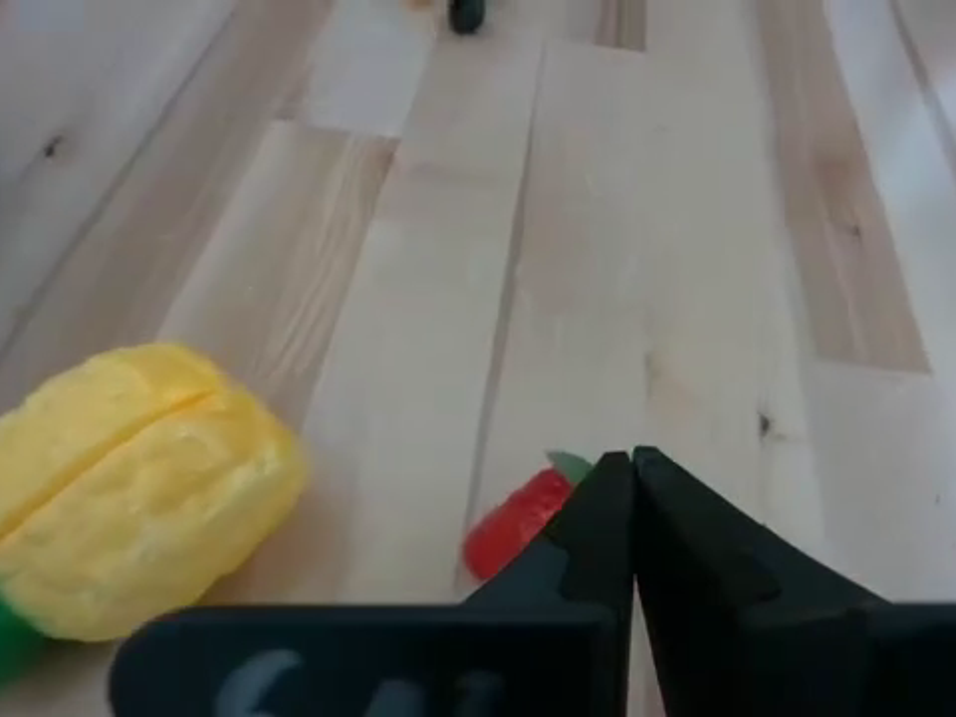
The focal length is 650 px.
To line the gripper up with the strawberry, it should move 0.023 m left and 0.025 m down.
